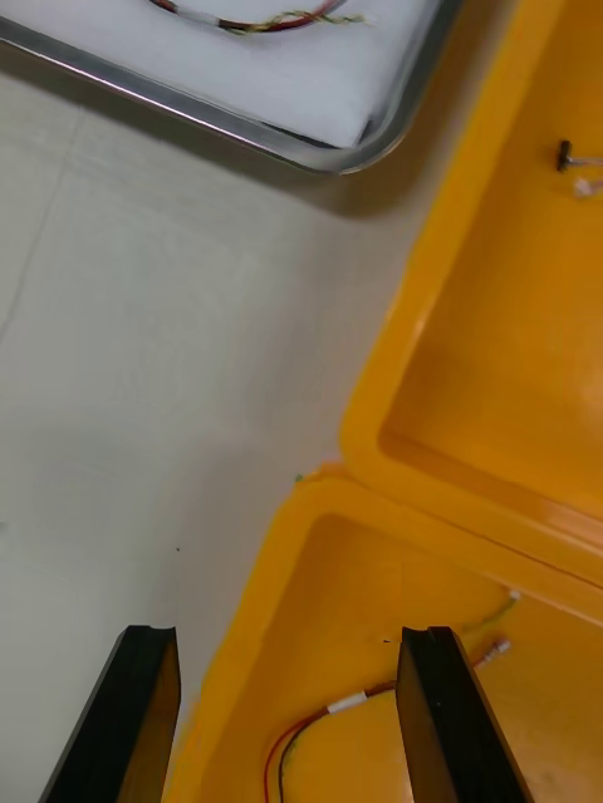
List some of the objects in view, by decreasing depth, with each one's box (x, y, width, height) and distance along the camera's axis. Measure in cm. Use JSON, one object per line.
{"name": "red black wire cable", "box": [263, 639, 248, 164], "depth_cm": 28.0}
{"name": "yellow plastic bin", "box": [166, 478, 437, 325], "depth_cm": 27.2}
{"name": "yellow plastic bin", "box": [342, 0, 261, 585], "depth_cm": 25.9}
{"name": "white foam sheet", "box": [0, 0, 440, 147], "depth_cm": 25.9}
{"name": "red black wire cable", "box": [149, 0, 210, 34], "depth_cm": 25.8}
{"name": "metal tray", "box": [0, 0, 464, 173], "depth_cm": 24.4}

